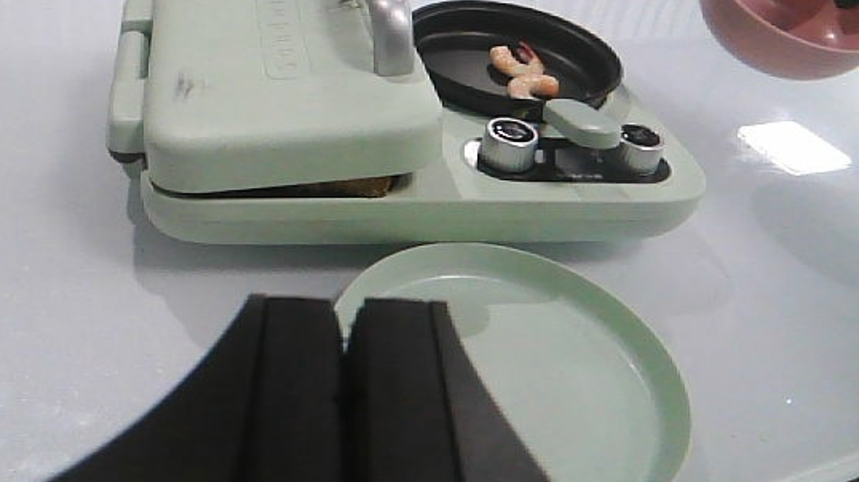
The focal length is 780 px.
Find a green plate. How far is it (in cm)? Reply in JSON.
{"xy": [577, 372], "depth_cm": 41.6}
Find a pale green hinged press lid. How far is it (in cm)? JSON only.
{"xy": [272, 47], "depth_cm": 46.8}
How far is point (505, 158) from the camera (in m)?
0.462
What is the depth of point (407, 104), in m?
0.420
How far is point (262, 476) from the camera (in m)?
0.076
